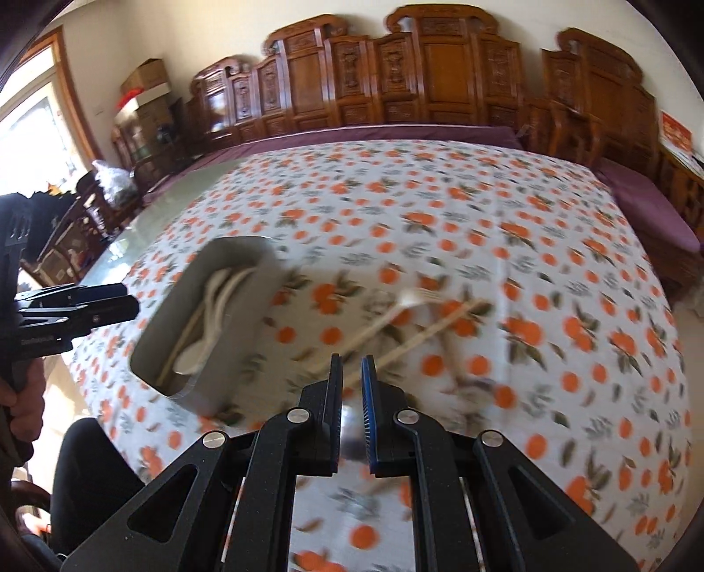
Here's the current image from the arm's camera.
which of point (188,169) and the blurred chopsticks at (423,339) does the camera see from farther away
point (188,169)
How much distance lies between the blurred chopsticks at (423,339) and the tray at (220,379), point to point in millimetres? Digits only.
191
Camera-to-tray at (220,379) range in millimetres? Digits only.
223
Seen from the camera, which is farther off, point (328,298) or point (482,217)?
point (482,217)
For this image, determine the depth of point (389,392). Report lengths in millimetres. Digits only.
97
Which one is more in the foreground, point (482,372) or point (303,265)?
point (482,372)
